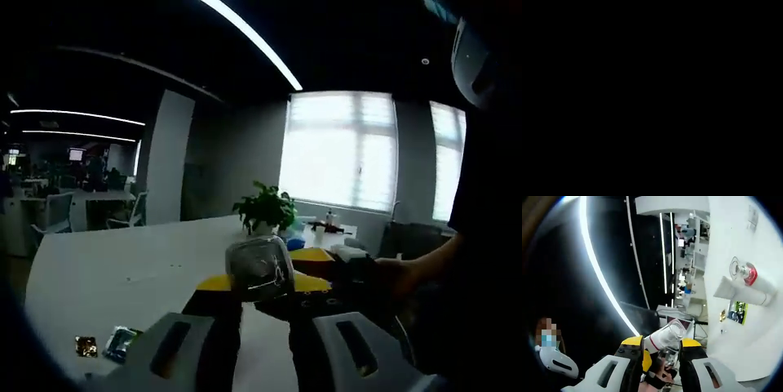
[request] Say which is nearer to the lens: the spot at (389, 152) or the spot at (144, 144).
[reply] The spot at (389, 152) is closest.
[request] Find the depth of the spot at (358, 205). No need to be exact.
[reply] Looks like 2.1 meters.
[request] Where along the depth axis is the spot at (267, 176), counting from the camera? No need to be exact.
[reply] About 2.8 meters.
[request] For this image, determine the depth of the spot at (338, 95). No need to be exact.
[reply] Looks like 2.2 meters.
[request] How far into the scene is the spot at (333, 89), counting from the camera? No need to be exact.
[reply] 2.1 meters from the camera.
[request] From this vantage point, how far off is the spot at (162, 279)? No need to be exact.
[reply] Looks like 0.5 meters.
